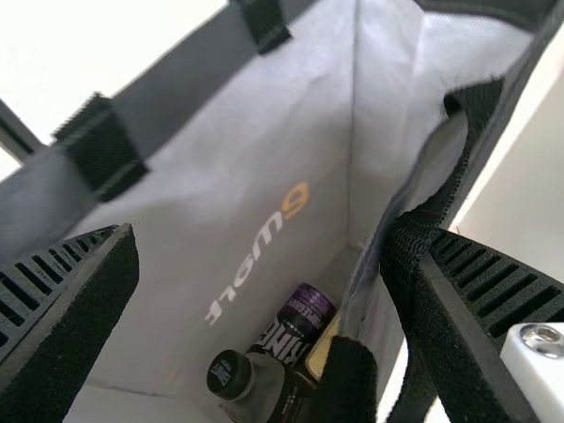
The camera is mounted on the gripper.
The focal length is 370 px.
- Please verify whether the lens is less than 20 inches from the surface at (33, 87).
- yes
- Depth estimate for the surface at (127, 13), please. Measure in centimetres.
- 25.8 centimetres, roughly.
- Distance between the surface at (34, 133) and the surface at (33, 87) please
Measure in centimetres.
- 5.8 centimetres or so.
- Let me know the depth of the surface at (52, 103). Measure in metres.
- It's roughly 0.323 metres from the lens.
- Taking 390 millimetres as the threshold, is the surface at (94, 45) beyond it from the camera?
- no
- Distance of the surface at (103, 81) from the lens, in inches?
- Close to 12.0 inches.
